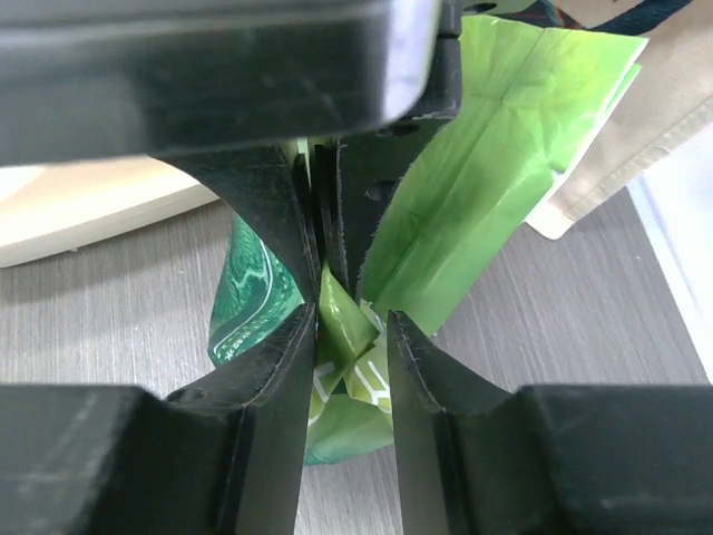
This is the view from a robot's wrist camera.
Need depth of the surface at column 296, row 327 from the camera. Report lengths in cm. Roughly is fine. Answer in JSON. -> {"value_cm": 12}
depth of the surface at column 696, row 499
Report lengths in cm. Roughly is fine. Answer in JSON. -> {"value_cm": 3}
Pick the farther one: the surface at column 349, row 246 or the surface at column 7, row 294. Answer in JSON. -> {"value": "surface at column 7, row 294"}
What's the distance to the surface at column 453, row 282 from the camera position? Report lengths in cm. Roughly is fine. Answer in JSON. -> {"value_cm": 17}
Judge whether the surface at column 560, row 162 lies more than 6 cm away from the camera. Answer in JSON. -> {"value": true}
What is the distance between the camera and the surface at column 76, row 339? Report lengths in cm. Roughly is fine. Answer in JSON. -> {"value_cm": 32}
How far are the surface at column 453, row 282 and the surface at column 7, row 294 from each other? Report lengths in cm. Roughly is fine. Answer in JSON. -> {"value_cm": 33}
